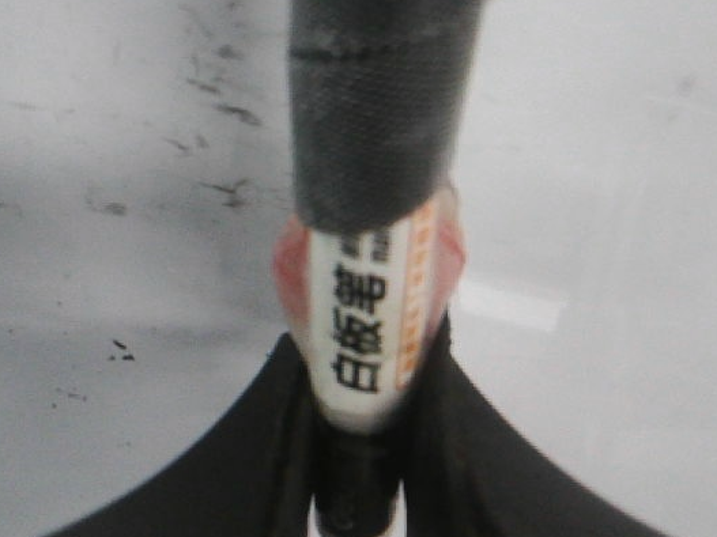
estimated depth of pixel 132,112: 117 millimetres
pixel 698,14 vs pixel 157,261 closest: pixel 698,14
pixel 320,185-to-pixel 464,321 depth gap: 71 millimetres
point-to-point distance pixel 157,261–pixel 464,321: 66 millimetres
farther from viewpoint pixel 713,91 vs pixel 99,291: pixel 99,291
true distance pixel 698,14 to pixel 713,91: 15 millimetres
